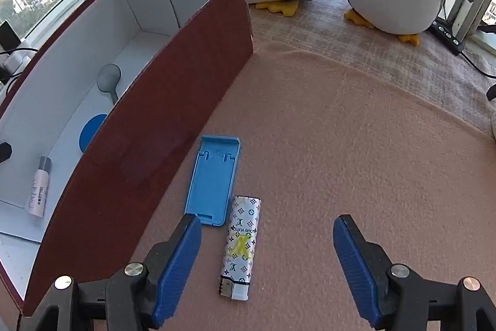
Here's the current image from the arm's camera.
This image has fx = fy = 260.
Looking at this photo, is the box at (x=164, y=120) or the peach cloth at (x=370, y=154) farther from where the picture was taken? The peach cloth is the more distant one.
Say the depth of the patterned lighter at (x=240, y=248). Depth: 186 mm.
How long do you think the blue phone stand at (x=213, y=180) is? It measures roughly 79 mm.
